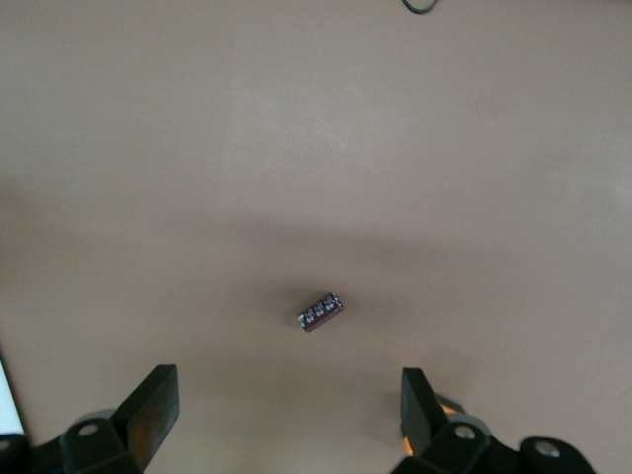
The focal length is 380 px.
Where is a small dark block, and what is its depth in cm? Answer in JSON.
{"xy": [321, 311], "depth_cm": 54.4}
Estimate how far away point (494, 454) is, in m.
0.102
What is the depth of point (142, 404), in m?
0.121
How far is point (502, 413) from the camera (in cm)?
59.1
